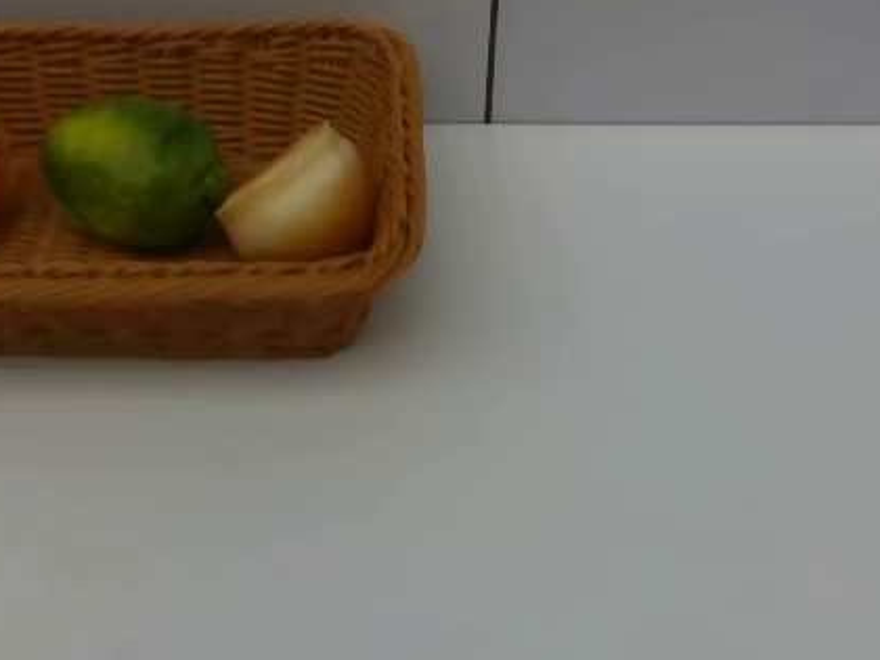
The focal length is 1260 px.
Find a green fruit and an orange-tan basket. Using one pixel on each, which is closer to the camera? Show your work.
Green fruit: pixel (135, 168), depth ≈ 53.4 cm
Orange-tan basket: pixel (36, 290), depth ≈ 48.2 cm
Compare the depths: 48.2 < 53.4
Closer: orange-tan basket
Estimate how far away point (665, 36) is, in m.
0.646
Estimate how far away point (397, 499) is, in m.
0.492
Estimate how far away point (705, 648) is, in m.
0.442
